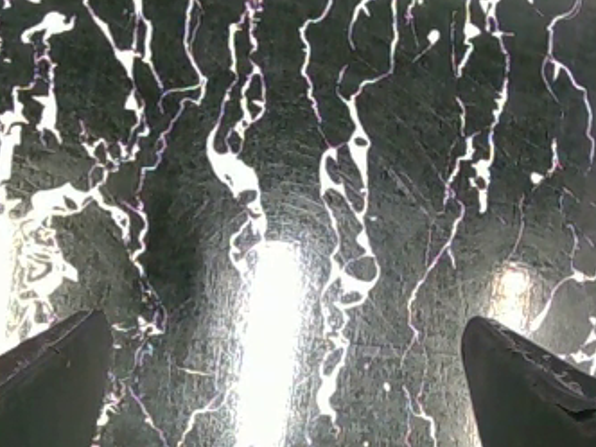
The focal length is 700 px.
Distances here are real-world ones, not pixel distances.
1. From the point at 63,88, how far is the point at 478,78?
20.1 cm.
2. I'd like the distance from the camera to the point at 151,35.
32.0 cm.
3. Depth of the point at 63,88 from the viewer?
31.1 cm.
4. In this picture, how far from the camera is the point at 478,78?
35.7 cm.
5. What's the depth to the point at 94,35?
31.4 cm.
